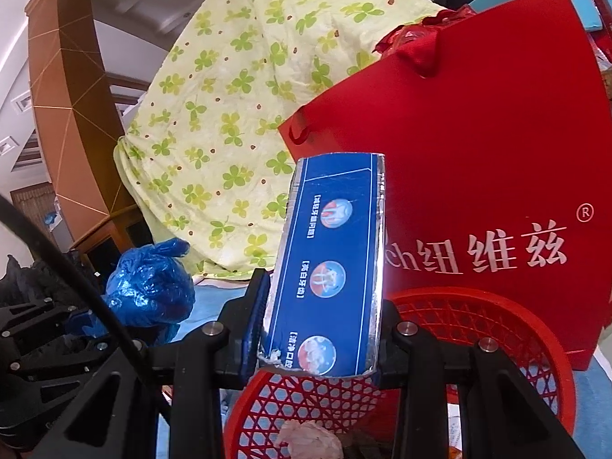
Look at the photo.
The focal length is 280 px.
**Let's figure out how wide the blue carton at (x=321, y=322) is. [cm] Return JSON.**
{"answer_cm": 3.7}

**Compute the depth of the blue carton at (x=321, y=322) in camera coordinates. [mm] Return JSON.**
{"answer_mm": 81}

